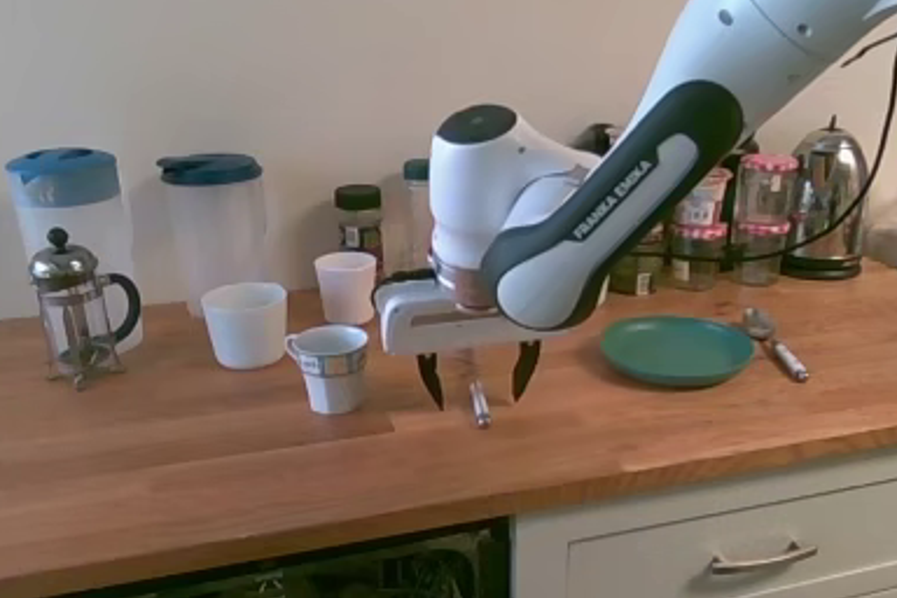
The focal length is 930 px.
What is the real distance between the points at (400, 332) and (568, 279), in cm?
25.5
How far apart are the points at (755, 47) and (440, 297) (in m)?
0.392
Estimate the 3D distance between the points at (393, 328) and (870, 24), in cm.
50.1
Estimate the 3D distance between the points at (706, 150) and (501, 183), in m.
0.207
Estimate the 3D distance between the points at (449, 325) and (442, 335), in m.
0.014
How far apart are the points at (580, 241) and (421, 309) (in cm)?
24.9
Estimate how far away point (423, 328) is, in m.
0.931
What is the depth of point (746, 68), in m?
0.627
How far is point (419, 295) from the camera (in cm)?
90.7
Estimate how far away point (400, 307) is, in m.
0.906
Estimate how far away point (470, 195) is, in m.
0.798
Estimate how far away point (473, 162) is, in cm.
77.9
